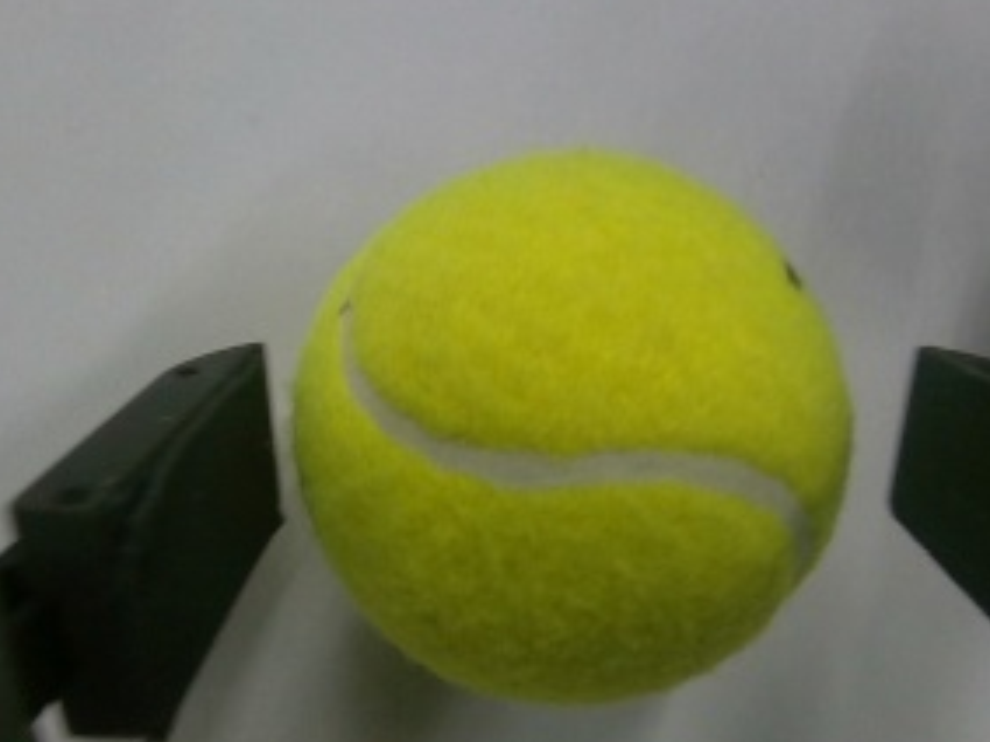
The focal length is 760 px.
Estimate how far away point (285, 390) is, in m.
0.124
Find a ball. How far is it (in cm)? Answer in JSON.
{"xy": [571, 428], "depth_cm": 6.6}
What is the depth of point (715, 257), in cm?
7.2
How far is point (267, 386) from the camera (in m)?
0.092
